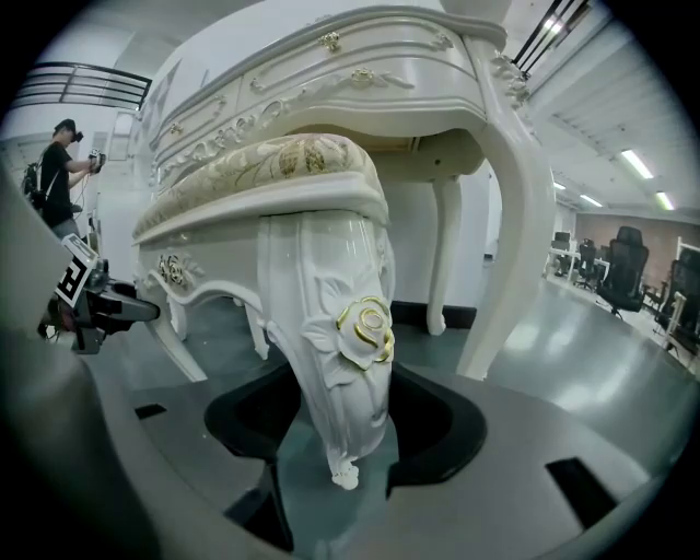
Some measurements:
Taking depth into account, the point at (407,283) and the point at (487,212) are 39cm apart.
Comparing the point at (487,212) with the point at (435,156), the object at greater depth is the point at (487,212).
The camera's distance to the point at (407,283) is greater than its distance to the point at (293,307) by 55cm.
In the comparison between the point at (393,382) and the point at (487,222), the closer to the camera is the point at (393,382).
